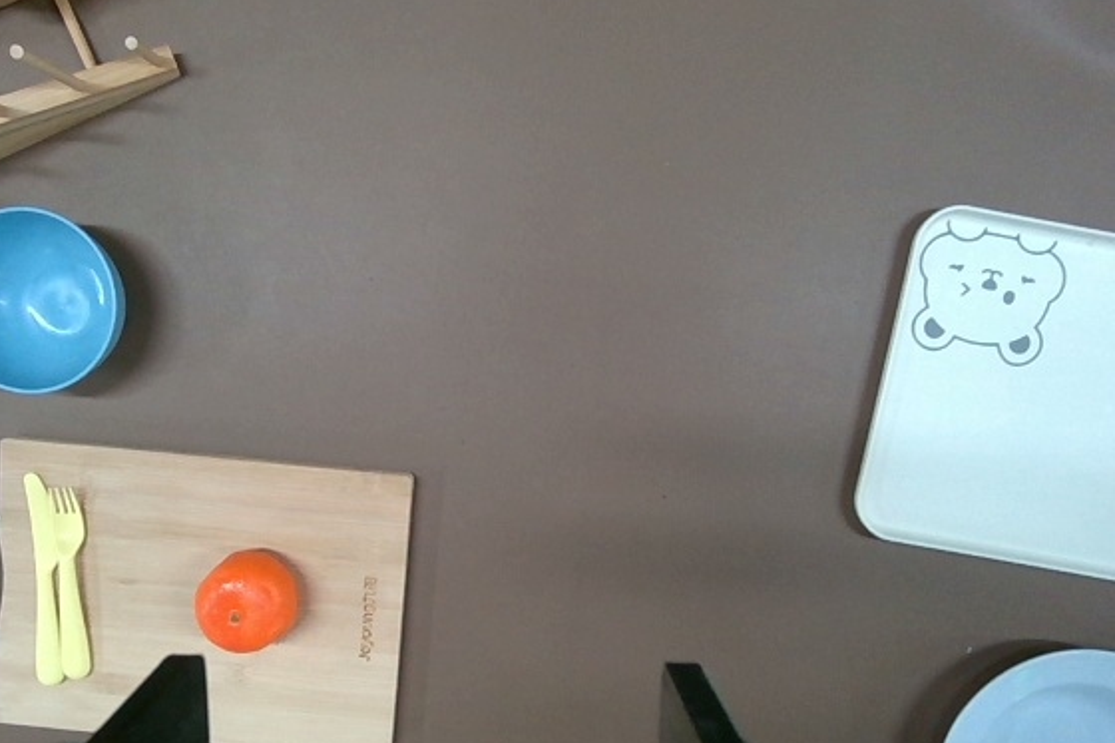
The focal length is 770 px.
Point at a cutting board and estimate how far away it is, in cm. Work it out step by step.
Pixel: (166, 514)
Opposite edges: (4, 582), (400, 618)
Size in the image = sqrt((400 - 4)**2 + (618 - 582)**2) = 398 px
True size ~ 32.4 cm
Depth = focal length * true size / size in the image = 770 * 32.4 / 398 = 62.7 cm
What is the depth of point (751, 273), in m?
0.605
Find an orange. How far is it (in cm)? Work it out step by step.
Pixel: (245, 598)
Opposite edges: (200, 626), (294, 574)
Size in the image = sqrt((294 - 200)**2 + (626 - 574)**2) = 107 px
True size ~ 7.6 cm
Depth = focal length * true size / size in the image = 770 * 7.6 / 107 = 54.7 cm
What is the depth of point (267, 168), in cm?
60.1
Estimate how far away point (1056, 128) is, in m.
0.593
